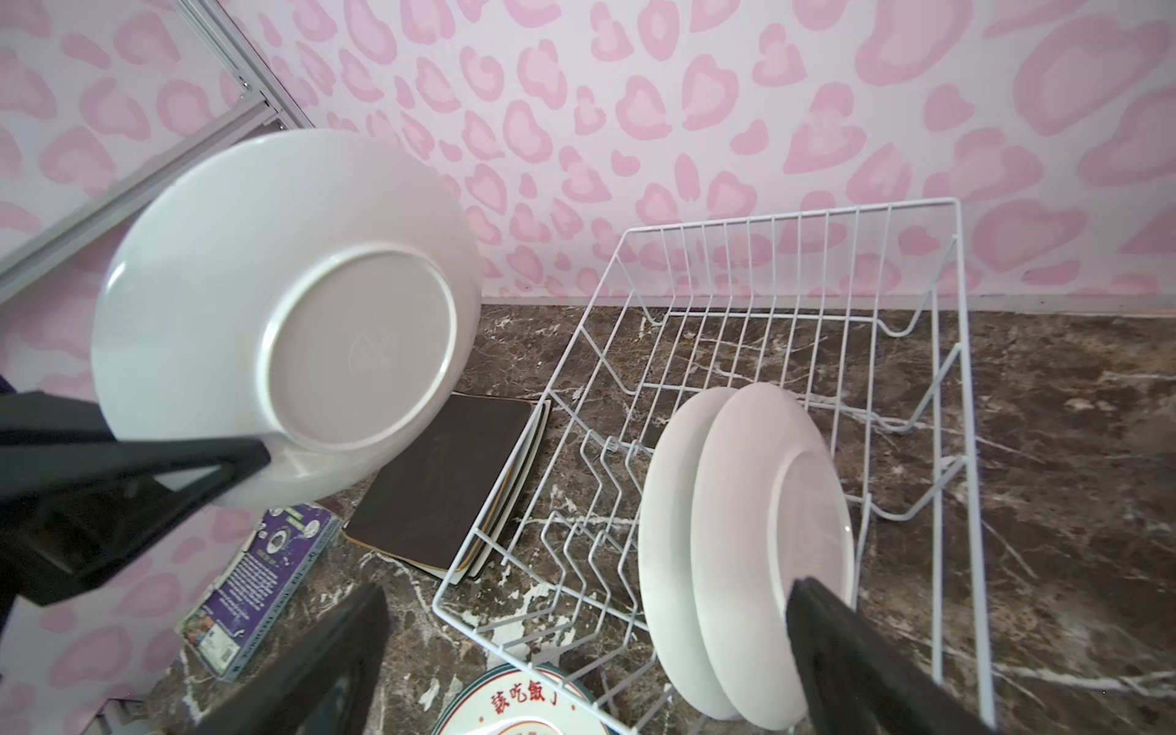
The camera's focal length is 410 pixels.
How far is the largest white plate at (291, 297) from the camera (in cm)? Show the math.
Real size ≈ 14.8 cm
Edge pixels: (210, 436), (393, 146)
Apparent size = √((393 - 210)² + (436 - 146)²) = 343 px
Depth = focal length × real size / apparent size = 410 × 14.8 / 343 = 17.7 cm
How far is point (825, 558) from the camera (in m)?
0.26
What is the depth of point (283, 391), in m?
0.19
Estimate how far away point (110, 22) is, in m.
0.50
